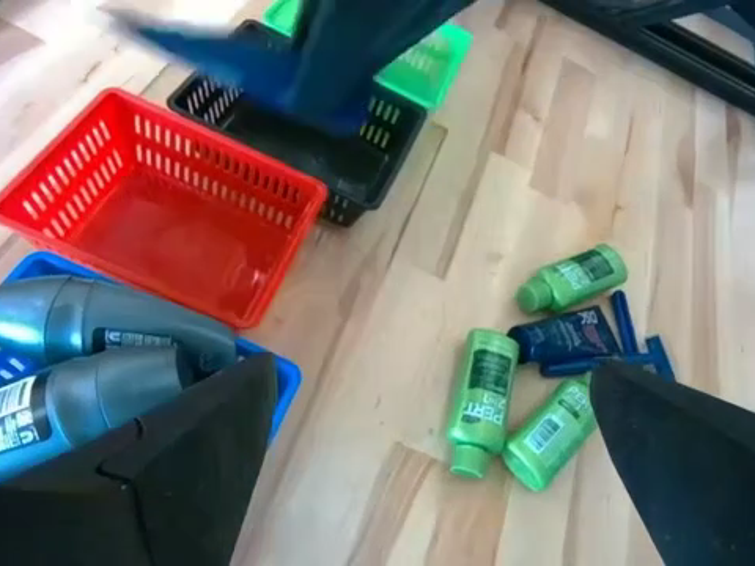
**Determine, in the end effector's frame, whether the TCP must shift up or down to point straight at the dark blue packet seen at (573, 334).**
down

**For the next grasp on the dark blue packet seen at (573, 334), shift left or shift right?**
right

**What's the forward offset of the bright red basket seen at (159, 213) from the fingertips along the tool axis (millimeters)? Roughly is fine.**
243 millimetres

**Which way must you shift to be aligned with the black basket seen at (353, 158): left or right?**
left

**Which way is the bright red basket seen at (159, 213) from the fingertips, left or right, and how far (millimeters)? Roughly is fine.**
left 167 millimetres

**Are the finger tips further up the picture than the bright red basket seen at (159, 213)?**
no

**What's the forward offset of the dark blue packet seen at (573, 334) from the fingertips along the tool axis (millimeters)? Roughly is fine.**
245 millimetres

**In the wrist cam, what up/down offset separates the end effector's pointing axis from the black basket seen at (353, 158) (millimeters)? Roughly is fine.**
up 14 millimetres

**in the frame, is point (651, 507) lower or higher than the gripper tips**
lower

